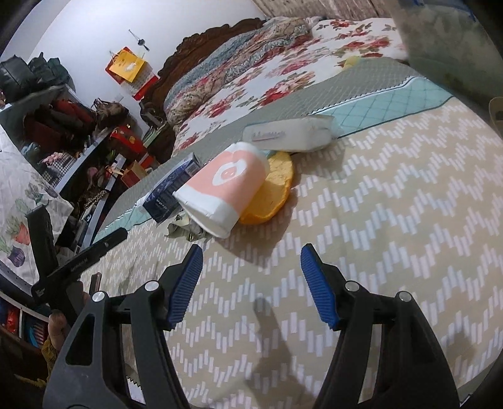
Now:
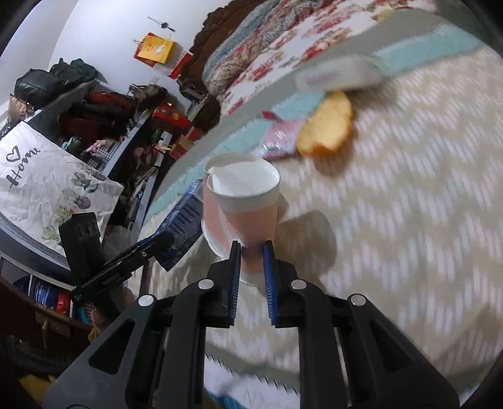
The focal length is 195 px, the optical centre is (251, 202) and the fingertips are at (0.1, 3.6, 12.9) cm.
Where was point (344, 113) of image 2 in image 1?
[285, 176]
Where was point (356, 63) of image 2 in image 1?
[303, 126]
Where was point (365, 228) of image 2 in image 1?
[293, 297]
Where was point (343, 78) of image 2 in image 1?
[287, 141]
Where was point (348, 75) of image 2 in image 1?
[293, 139]
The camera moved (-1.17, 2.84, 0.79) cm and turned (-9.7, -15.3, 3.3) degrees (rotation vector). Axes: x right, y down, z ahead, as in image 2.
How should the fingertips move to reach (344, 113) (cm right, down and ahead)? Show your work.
Match in image 1: (285, 176)
Lens distortion: too large to triangulate
Estimated depth ≈ 16.6 cm
Right of the camera ≈ 9.4 cm
Down from the camera ≈ -9.1 cm
From the fingertips = (right, down, depth) − fingertips = (9.4, -9.1, 16.6) − (0.1, 3.6, 12.9) = (9.3, -12.7, 3.7) cm
Between the fingers? no
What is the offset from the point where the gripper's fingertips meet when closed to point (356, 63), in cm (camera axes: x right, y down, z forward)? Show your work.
Match in image 1: (303, 126)
Lens distortion: too large to triangulate
Estimated depth ≈ 12.8 cm
Right of the camera ≈ 10.0 cm
Down from the camera ≈ -13.2 cm
From the fingertips = (right, down, depth) − fingertips = (10.0, -13.2, 12.8) − (0.1, 3.6, 12.9) = (9.9, -16.8, -0.1) cm
Between the fingers? no
